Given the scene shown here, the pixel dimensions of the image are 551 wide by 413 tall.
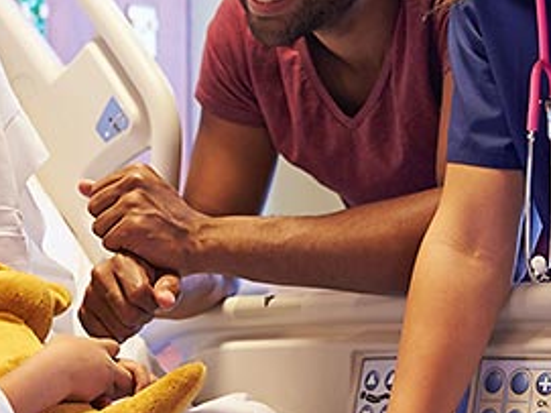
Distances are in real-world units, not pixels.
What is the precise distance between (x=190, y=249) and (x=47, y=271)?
0.19m

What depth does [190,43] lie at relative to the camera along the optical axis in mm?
5017

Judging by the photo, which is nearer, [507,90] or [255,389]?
[507,90]

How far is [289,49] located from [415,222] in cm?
44

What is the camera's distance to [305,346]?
199 centimetres

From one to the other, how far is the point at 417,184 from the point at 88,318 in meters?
0.52

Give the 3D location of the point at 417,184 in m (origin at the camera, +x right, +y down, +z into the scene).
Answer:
(0.20, -0.03, 2.22)

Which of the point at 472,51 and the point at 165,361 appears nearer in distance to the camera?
the point at 472,51

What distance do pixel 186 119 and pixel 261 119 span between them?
2616 millimetres

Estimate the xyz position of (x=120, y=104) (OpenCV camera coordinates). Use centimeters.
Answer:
(-23, -15, 236)

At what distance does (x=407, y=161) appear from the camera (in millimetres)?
2196

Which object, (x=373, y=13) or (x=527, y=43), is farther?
(x=373, y=13)

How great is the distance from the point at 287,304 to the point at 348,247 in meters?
0.12

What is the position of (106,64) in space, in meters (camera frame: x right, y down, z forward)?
(-0.26, -0.22, 2.39)

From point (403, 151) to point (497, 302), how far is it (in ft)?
1.57

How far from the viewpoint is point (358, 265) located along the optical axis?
1972 mm

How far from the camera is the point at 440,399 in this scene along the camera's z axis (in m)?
1.69

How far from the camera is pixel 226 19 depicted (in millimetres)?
2412

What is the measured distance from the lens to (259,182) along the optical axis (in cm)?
242

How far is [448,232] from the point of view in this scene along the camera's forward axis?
1752 mm

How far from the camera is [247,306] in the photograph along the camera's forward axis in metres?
2.08
